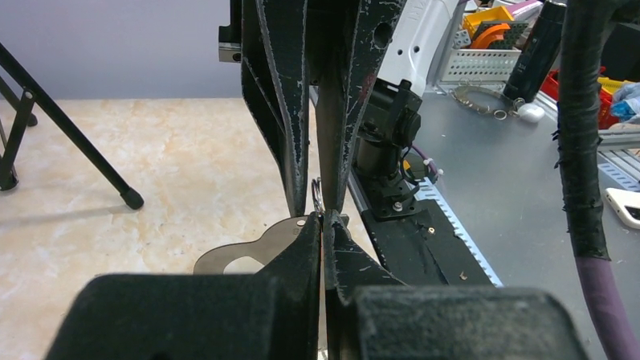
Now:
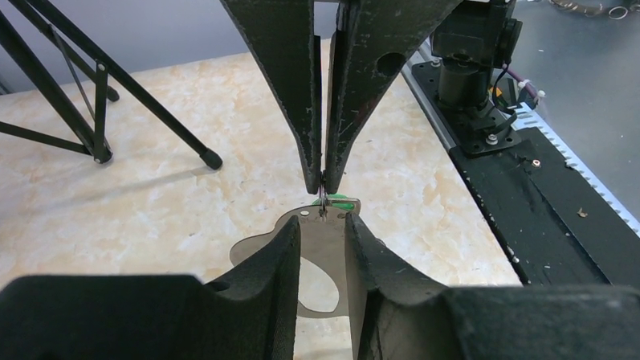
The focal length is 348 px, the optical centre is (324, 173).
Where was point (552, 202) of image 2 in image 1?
[441, 265]
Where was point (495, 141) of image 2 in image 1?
[400, 208]
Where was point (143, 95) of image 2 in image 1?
[66, 124]
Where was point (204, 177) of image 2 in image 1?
[121, 217]
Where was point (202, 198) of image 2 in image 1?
[116, 238]
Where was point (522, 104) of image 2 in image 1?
[425, 179]
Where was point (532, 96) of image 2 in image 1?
[434, 173]
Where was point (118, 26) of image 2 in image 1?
[51, 51]
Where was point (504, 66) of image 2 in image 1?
[410, 146]
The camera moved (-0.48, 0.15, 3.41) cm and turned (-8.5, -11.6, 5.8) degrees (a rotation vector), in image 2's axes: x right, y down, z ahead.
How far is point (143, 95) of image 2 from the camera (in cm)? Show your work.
Match in image 1: (66, 124)
Lens distortion: small
With the camera's turn undone = (66, 124) rotated by (8.5, 11.6, -5.8) degrees = (152, 100)
Shift in x = 152 - 143 = 9 px, too small to triangulate
Depth ≈ 36.2 cm
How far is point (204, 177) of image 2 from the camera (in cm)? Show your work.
Match in image 1: (121, 217)
Lens distortion: small
With the camera's turn undone = (121, 217) rotated by (8.5, 11.6, -5.8) degrees = (210, 178)
Shift in x = 210 - 204 = 6 px, too small to triangulate
Depth ≈ 42.6 cm
